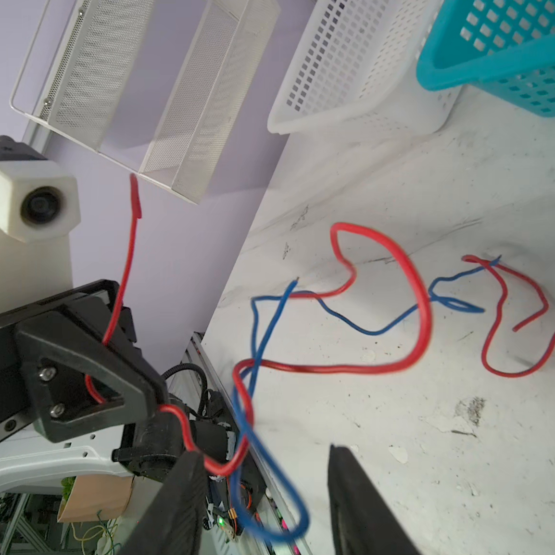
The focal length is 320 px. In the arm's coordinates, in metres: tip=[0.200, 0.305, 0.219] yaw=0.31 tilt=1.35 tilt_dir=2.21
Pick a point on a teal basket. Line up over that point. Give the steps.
Teal basket: at (548, 55)
Spot straight below the gripper: (552, 515)
Offset right in the picture: about 0.125 m
Offset up in the picture: about 0.161 m
Picture right, in the arm's axes = (cos(yaw), sin(yaw)) = (cos(0.31), sin(0.31)) = (0.952, 0.305)
Picture up, in the arm's axes = (-sin(yaw), cos(yaw)) = (-0.305, 0.952)
Move = offset right * picture right + offset up * picture up = 0.125 * (0.952, 0.305) + 0.161 * (-0.305, 0.952) = (0.070, 0.191) m
New position = tip + move = (0.200, 0.305) + (0.070, 0.191) = (0.270, 0.496) m
Distance to move = sqrt(0.070^2 + 0.191^2) = 0.203 m
Already lined up (within 0.02 m)? 0.203 >= 0.02, so no
